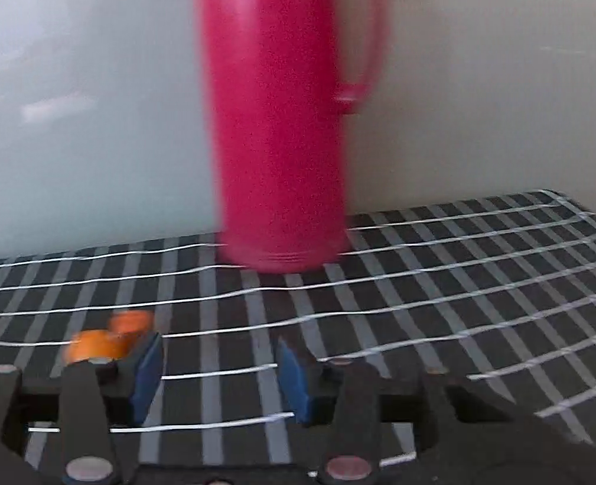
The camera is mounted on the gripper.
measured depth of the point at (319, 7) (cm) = 32.0
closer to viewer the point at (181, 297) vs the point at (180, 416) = point at (180, 416)
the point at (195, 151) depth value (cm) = 45.6
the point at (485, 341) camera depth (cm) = 31.4
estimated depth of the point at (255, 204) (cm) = 38.8
